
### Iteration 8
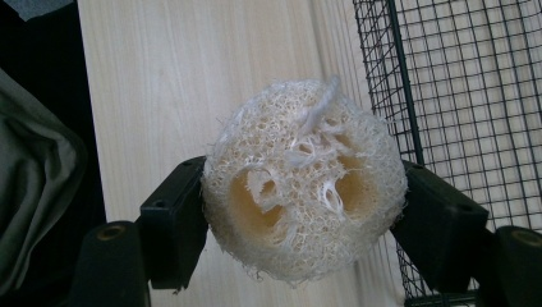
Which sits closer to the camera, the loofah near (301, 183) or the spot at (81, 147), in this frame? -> the loofah near (301, 183)
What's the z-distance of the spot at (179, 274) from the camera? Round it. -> 7 cm

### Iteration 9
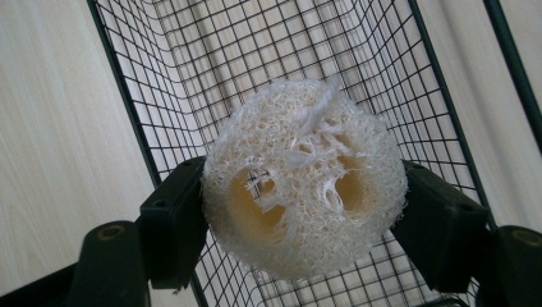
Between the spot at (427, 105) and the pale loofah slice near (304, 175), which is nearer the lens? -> the pale loofah slice near (304, 175)
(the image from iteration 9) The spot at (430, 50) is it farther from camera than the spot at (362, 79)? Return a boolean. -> false
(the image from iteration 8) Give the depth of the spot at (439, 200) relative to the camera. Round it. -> 7 cm
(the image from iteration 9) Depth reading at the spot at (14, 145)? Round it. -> 23 cm
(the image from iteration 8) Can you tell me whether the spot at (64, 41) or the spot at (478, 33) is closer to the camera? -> the spot at (478, 33)
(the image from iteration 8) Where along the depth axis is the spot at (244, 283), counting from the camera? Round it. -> 24 cm
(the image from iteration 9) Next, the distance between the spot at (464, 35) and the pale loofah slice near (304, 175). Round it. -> 20 cm
